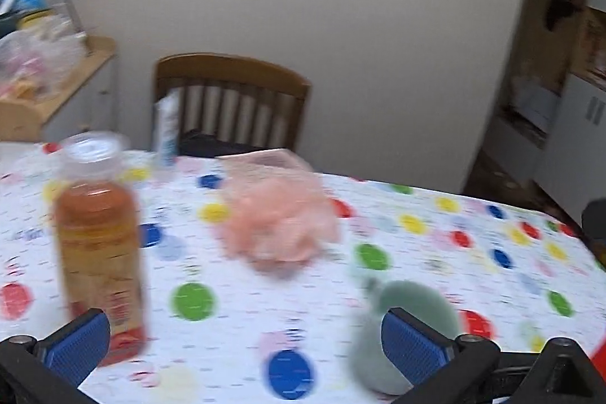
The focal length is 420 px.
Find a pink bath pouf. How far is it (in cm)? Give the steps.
Position in the image: (279, 219)
Edges: (223, 219), (333, 201)
Span in the image = sqrt((333 - 223)^2 + (219 - 201)^2) = 111 px
Actual span ≈ 12.0 cm
Distance from the camera = focal length * actual span / span in the image = 420 * 12.0 / 111 = 45.4 cm
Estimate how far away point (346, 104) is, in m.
1.25
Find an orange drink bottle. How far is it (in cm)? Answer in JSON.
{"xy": [97, 242], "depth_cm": 25.6}
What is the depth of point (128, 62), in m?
1.13
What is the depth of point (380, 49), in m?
1.16
